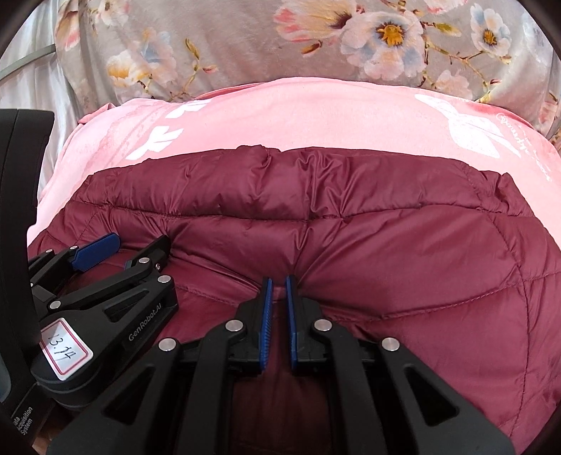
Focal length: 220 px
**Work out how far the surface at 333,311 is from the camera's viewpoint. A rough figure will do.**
4 in

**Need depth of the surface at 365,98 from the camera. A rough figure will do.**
13 in

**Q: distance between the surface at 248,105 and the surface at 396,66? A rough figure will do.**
15 in

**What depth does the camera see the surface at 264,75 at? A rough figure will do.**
18 in

